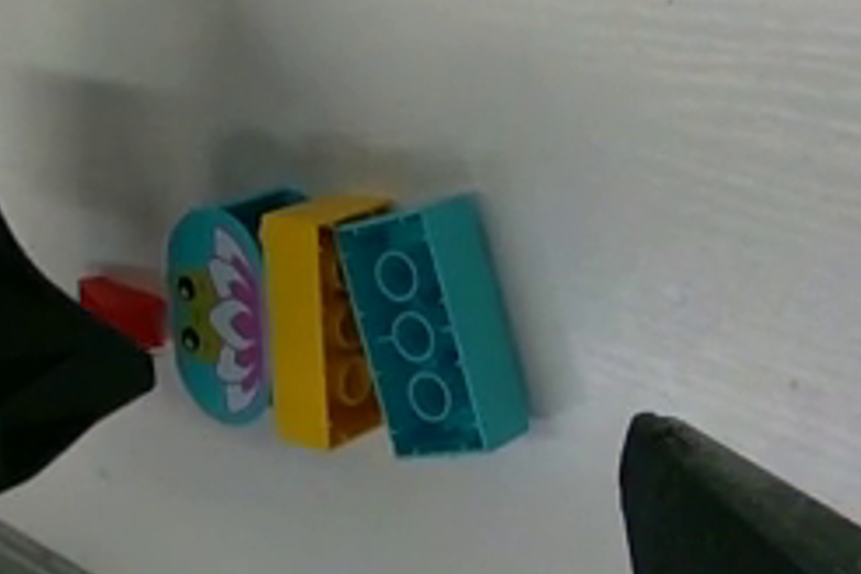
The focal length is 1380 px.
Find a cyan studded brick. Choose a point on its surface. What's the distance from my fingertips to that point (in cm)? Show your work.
Where the fingertips would meet: pixel (225, 446), depth ~ 14.9 cm
Cyan studded brick: pixel (428, 330), depth ~ 34.9 cm
Ahead = object depth - fingertip depth = 34.9 - 14.9 = 20.0 cm
Right of the fingertips ~ 4.4 cm
Down from the fingertips ~ -0.4 cm
Total distance = sqrt(ahead**2 + right**2 + down**2) = sqrt(20.0**2 + 4.4**2 + (-0.4)**2) = 20.5 cm
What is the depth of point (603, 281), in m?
0.333
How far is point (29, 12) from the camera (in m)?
0.460
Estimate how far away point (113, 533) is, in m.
0.495
